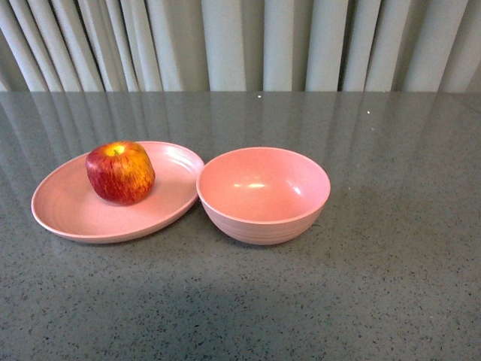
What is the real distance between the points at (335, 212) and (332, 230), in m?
0.032
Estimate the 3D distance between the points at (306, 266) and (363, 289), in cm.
5.2
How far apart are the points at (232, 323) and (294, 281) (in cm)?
6.7
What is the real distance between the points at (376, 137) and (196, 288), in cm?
40.6
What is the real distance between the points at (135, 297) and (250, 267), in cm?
10.4
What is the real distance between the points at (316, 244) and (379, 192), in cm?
13.2
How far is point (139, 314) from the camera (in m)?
0.239
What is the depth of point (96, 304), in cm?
24.6
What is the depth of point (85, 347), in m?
0.218
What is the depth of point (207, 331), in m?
0.229
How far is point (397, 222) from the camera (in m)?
0.329
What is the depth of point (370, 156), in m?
0.452
